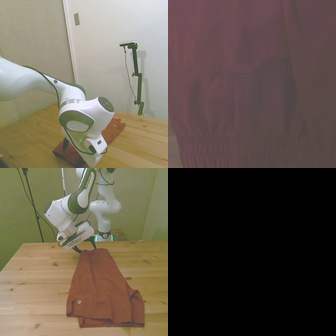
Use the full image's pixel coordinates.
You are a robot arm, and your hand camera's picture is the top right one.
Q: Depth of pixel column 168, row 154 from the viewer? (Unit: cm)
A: 26.7
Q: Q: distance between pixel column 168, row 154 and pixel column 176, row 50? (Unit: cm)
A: 13.0
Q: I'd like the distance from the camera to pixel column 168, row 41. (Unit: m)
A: 0.231
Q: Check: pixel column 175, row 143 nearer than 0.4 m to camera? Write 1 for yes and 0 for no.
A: 1
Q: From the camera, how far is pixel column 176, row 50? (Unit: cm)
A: 22.8
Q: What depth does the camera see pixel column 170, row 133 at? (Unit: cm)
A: 25.5
